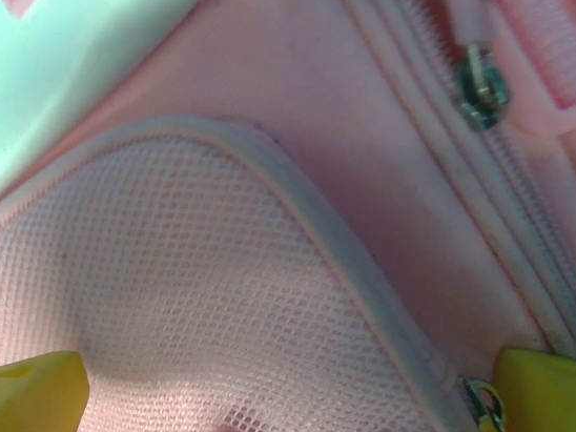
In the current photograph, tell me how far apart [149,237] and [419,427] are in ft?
0.21

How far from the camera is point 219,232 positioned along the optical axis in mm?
83

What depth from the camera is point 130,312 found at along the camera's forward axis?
3.45 inches

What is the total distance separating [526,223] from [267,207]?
5.5cm

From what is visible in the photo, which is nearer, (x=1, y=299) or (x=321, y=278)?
(x=321, y=278)

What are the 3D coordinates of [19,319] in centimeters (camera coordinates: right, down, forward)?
(-6.7, 2.6, 10.0)

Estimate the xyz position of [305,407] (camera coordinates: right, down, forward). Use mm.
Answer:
(3, 37, 79)

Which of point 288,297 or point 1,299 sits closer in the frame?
point 288,297

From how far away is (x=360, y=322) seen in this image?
0.08 m

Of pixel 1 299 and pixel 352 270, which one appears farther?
pixel 1 299

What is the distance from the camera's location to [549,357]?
83 mm

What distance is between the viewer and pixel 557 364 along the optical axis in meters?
0.08

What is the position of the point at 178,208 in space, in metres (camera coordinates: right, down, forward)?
(-0.022, -0.001, 0.084)

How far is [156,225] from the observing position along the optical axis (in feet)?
0.28

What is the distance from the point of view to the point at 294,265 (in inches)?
3.14

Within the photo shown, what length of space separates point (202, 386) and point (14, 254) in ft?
0.18

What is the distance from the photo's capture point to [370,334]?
79 mm

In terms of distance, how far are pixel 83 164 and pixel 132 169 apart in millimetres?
15

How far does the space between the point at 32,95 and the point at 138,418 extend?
78 mm

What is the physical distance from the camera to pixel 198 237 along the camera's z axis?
8.4 cm
